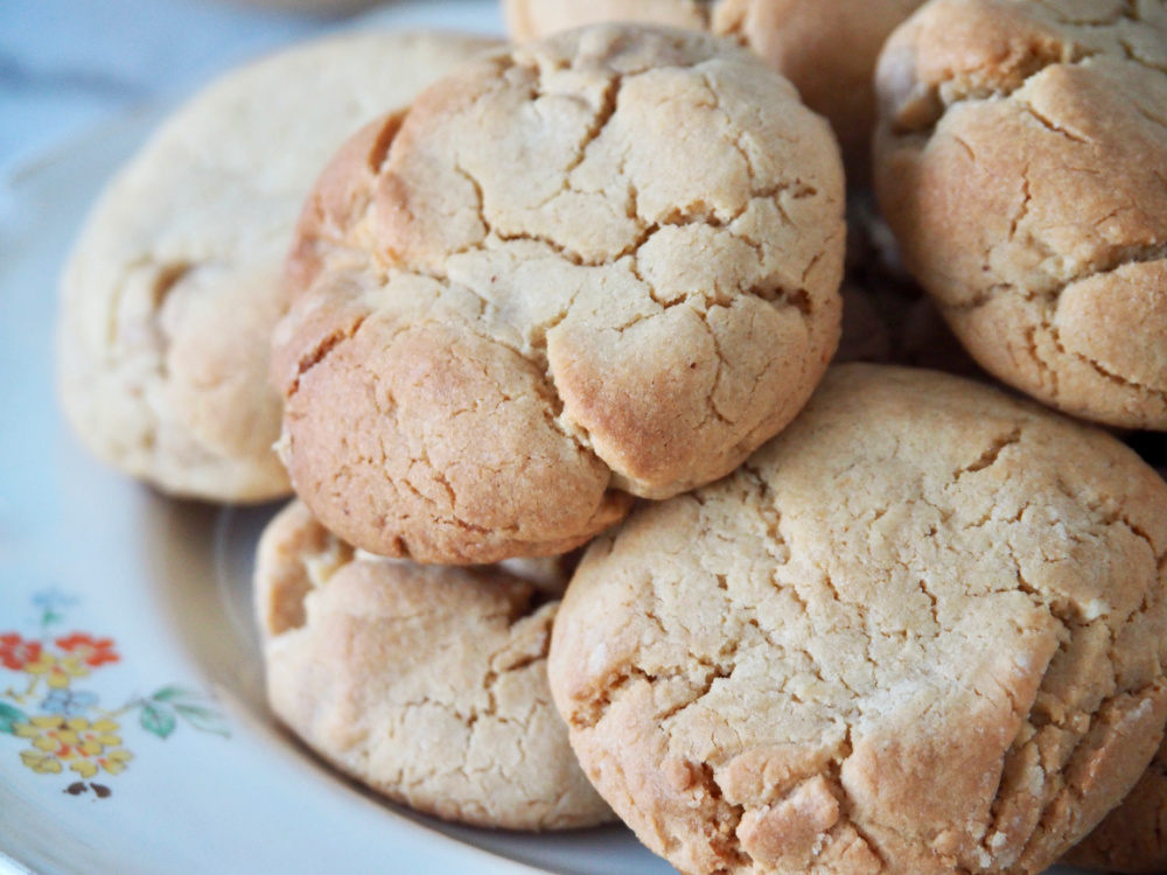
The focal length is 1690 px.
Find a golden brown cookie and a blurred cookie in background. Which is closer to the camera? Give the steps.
Golden brown cookie: pixel (558, 292), depth ≈ 17.5 cm
Blurred cookie in background: pixel (215, 263), depth ≈ 22.5 cm
Compare the depths: 17.5 < 22.5
Answer: golden brown cookie
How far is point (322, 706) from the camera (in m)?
0.19
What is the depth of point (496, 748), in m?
0.19
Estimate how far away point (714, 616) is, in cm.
17.2
